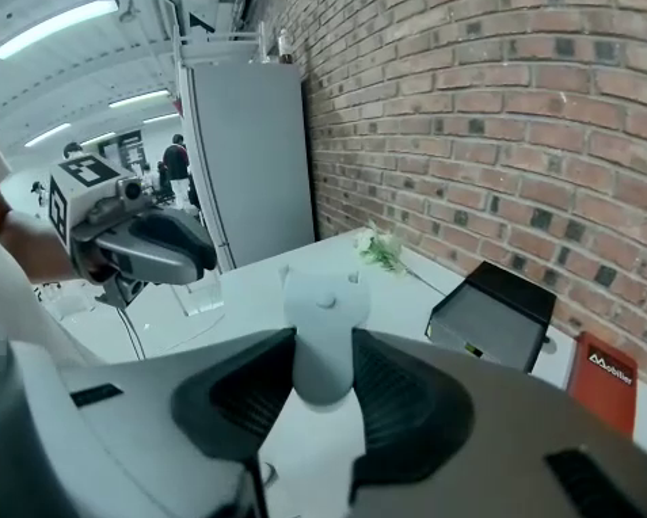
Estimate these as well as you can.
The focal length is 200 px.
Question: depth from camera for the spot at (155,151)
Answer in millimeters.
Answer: 3936

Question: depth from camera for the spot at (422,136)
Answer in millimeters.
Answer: 478

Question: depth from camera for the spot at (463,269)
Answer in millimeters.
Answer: 525

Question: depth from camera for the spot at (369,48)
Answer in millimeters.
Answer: 464

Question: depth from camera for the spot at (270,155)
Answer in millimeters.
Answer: 881

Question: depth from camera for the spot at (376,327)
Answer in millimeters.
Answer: 434

